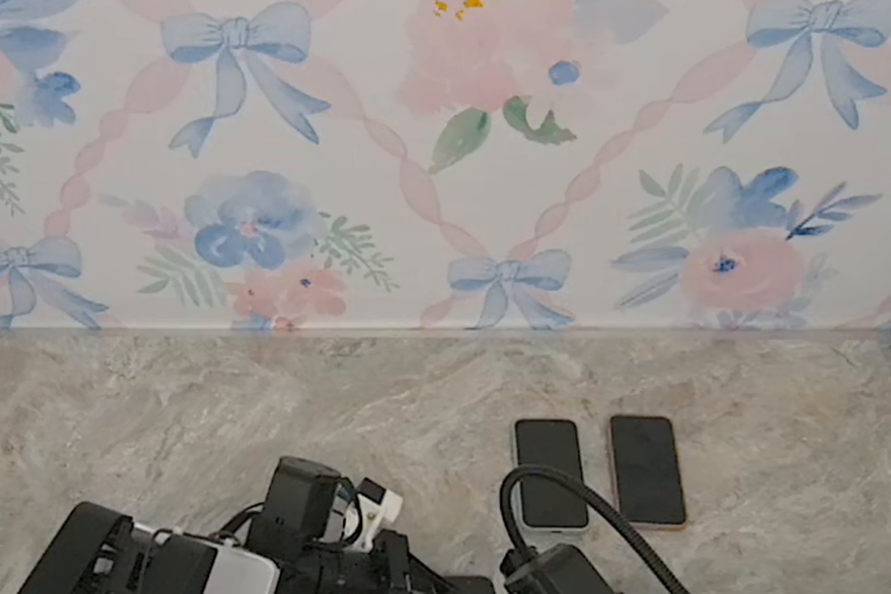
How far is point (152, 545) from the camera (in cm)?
63.8
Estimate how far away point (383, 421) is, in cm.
115.5
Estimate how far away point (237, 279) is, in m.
1.207
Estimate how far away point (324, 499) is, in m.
0.893
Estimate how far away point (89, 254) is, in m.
1.183
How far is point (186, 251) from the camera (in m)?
1.177
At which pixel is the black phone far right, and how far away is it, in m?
(648, 490), 1.086 m
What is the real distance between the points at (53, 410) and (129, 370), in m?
0.099
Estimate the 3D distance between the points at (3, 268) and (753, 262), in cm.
87.7
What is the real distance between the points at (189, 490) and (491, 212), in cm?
45.4
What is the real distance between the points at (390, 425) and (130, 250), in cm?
36.0
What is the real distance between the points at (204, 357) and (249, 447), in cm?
14.9
